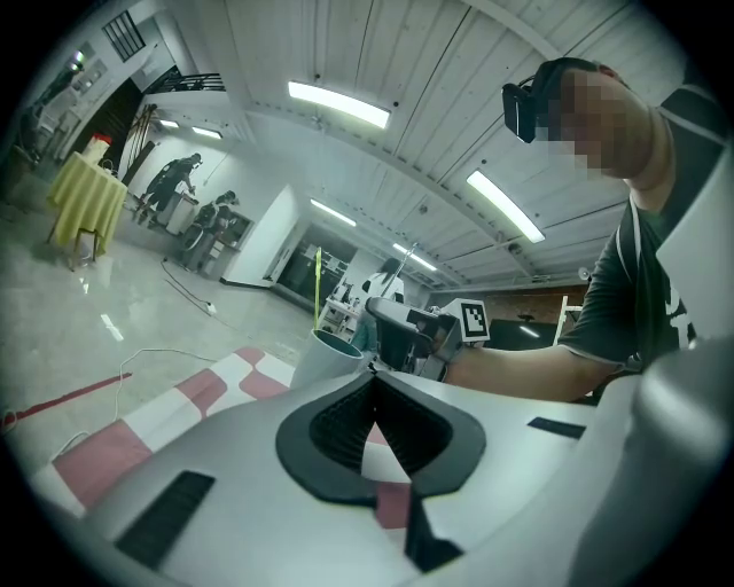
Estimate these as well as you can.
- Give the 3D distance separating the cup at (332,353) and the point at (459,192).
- 2.65 metres
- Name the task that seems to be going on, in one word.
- Manipulation
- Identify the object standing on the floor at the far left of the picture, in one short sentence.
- It is a small table draped with a yellow cloth.
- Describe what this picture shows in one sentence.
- A fisheye view over a gripper shows a person with a head-mounted device beside a table with a checkered cloth, in a large room where other people are working in the background.
